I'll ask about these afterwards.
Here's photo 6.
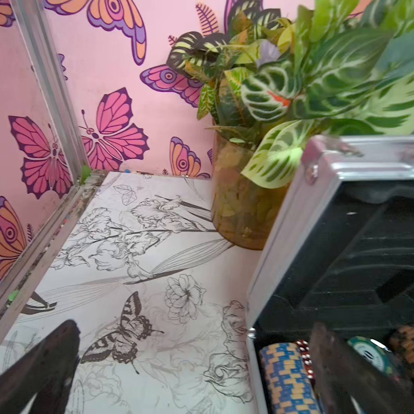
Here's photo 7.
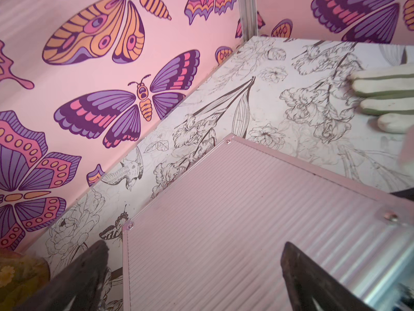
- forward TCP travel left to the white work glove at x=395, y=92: 21.9 centimeters
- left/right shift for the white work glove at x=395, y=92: right 31.3 centimeters
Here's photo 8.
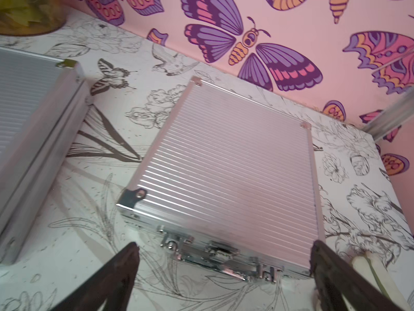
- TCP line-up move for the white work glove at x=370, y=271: right 19.2 centimeters / down 14.7 centimeters
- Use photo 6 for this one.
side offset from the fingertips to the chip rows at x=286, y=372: right 8.3 centimeters
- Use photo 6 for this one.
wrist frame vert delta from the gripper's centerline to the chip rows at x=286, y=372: down 13.4 centimeters
